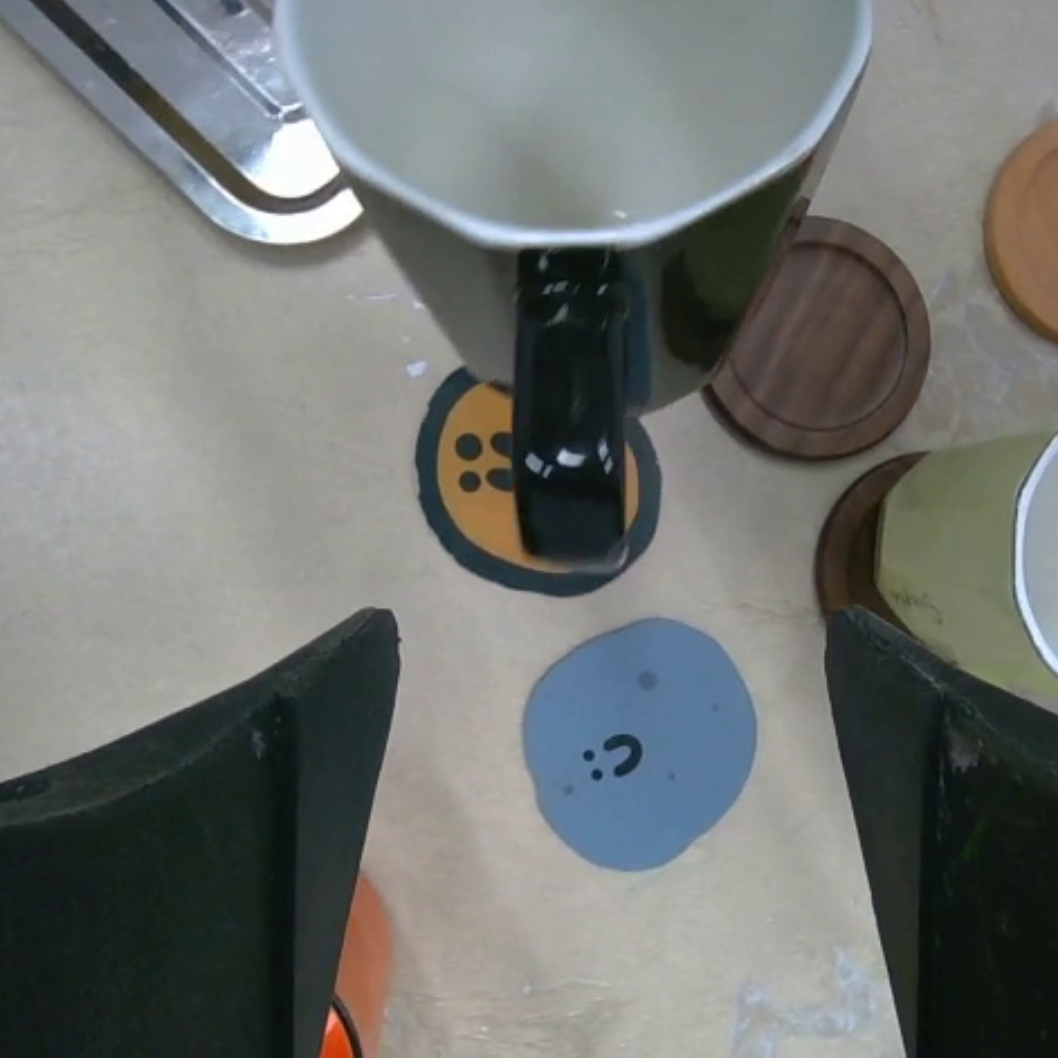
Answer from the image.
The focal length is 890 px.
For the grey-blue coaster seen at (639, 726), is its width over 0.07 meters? yes
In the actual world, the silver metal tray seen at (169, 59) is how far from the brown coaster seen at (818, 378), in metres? ~0.253 meters
